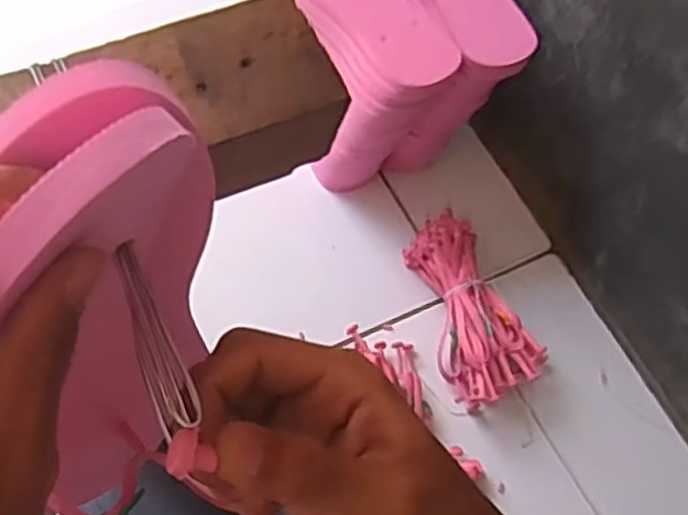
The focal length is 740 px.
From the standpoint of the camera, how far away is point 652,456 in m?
0.827

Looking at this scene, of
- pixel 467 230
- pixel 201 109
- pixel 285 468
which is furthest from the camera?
pixel 467 230

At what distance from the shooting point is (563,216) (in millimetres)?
901

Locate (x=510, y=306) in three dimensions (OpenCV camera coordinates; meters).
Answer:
(0.173, 0.057, 0.853)

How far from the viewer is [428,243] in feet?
2.793

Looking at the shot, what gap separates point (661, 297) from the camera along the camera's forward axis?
2.671 feet

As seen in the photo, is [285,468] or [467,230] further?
[467,230]

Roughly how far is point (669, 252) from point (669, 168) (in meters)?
0.084

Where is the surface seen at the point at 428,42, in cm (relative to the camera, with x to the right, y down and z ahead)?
(7.1, -19.8, 73.9)

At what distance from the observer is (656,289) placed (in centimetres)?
81.6

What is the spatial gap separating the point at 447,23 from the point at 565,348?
37.3 centimetres

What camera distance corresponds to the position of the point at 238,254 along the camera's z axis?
2.899ft

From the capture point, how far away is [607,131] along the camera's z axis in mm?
813

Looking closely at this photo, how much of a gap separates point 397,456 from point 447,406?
0.594 metres

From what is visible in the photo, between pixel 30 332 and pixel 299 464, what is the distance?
0.088 meters

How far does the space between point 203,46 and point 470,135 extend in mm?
728

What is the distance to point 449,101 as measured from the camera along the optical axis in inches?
30.74

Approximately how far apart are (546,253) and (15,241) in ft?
2.654

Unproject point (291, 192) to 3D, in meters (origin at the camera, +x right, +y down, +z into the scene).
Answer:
(-0.070, -0.075, 0.897)

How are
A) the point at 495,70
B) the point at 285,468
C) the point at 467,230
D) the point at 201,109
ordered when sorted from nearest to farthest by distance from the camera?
the point at 285,468
the point at 201,109
the point at 495,70
the point at 467,230

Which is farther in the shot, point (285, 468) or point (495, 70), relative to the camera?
point (495, 70)

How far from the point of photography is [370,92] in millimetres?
730
